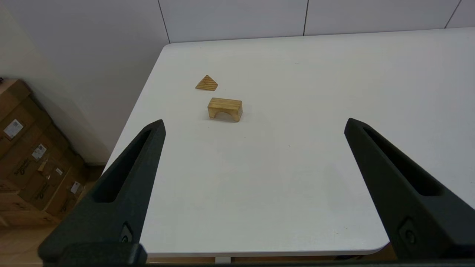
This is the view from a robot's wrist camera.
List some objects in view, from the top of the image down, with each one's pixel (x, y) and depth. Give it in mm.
wooden triangle block: [207, 83]; 559 mm
brown cardboard box: [12, 92]; 862 mm
wooden arch block: [233, 108]; 445 mm
brown cardboard box: [18, 121]; 891 mm
brown cardboard box: [43, 148]; 1009 mm
brown cardboard box: [8, 163]; 865 mm
brown cardboard box: [10, 201]; 940 mm
brown cardboard box: [32, 217]; 1061 mm

